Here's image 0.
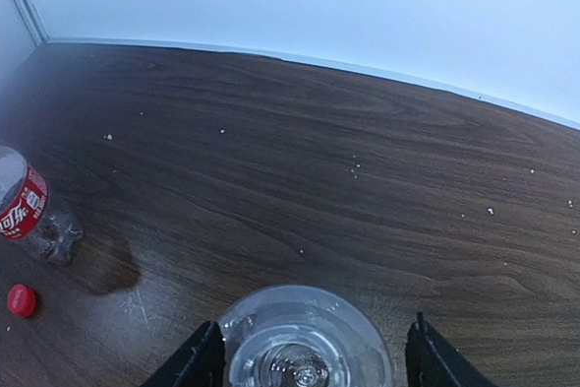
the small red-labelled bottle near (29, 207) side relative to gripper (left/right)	left
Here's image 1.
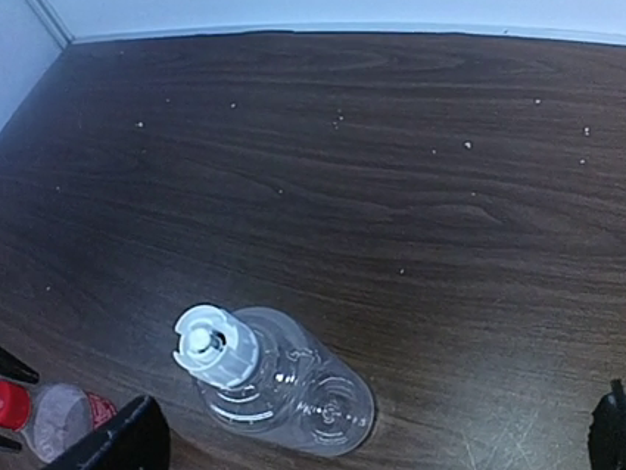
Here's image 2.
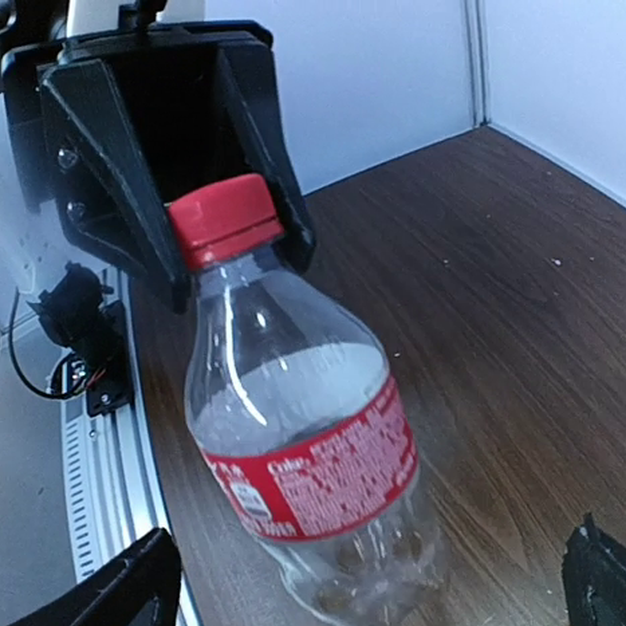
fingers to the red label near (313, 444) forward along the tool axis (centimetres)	2.3
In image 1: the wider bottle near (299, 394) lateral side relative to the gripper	left
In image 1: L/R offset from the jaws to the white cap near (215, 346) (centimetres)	left by 6.8
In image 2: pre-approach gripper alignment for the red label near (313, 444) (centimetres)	left by 1.4, up by 1.7
